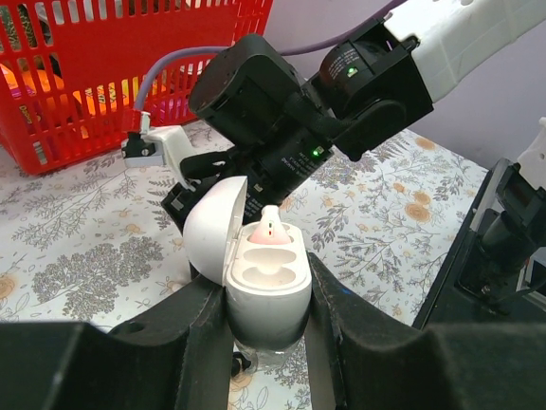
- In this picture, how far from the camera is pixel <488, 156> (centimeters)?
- I'd estimate 73.5 centimeters.
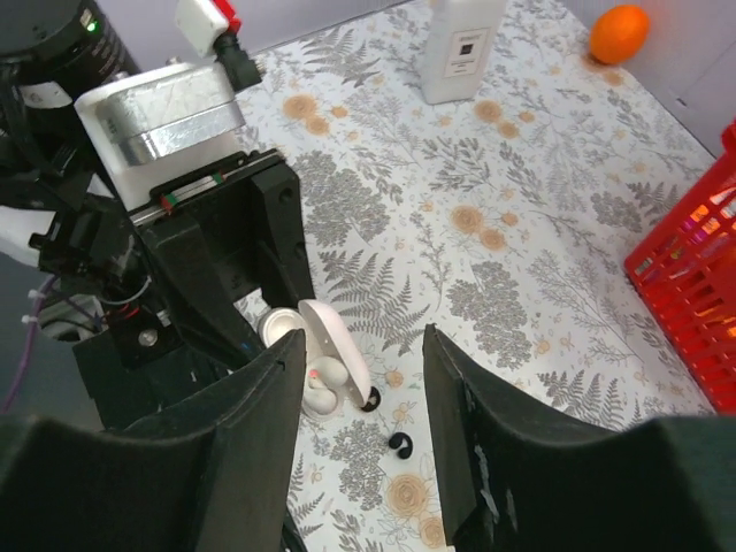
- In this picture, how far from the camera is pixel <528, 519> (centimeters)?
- I'd estimate 6.0 centimeters.
